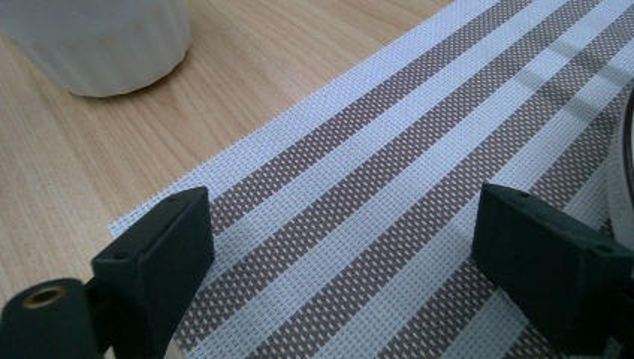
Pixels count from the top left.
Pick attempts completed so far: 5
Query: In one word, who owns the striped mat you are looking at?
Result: Unknown
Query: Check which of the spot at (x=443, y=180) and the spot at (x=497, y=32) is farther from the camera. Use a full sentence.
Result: Seen from the camera, of the spot at (x=443, y=180) and the spot at (x=497, y=32) the further one is the spot at (x=497, y=32).
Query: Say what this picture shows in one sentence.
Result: It shows my dark gripper fingers over a striped woven mat on a wooden surface, with pale objects partly in view at the top left and right edge.
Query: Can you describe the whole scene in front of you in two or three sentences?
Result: I see a light wooden surface with a striped woven mat lying across it. A pale, rounded container stands at the top left, and part of another pale object with a dark rim shows at the right edge. My two dark gripper fingers are visible at the lower left and lower right.
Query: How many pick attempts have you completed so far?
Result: 5 pick attempts
